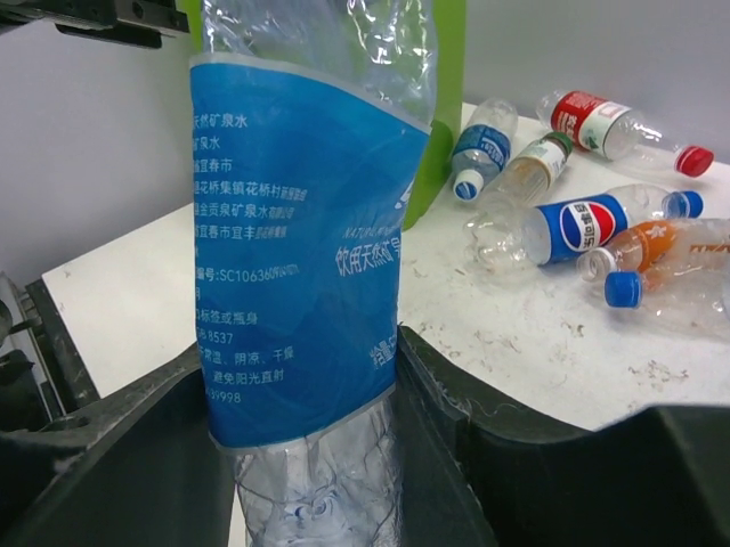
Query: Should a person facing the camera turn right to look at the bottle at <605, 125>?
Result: no
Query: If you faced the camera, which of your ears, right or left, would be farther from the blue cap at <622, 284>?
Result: right
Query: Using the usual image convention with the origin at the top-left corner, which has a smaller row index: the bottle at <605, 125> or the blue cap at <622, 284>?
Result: the bottle
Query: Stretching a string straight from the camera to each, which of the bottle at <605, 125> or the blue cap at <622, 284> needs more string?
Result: the bottle
